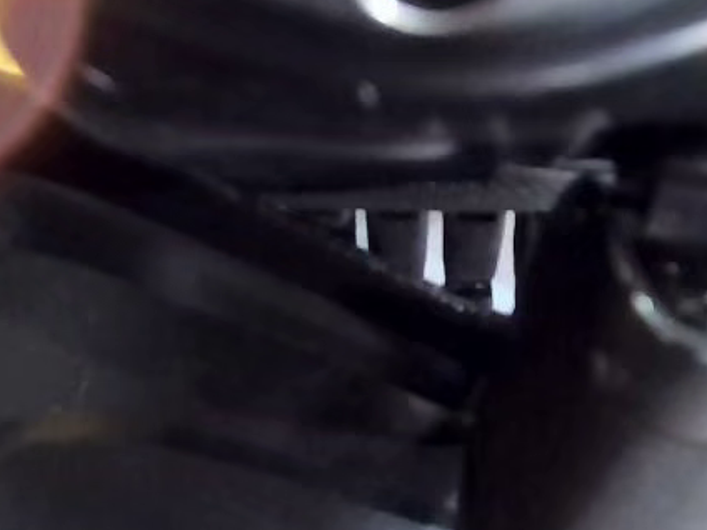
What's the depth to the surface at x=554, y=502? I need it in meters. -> Approx. 0.06 m.
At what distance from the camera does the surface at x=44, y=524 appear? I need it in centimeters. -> Approx. 10 cm.
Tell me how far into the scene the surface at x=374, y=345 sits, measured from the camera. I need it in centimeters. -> Approx. 8 cm.
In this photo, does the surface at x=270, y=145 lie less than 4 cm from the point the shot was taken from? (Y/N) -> N.
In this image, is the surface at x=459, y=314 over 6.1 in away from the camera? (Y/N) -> N.
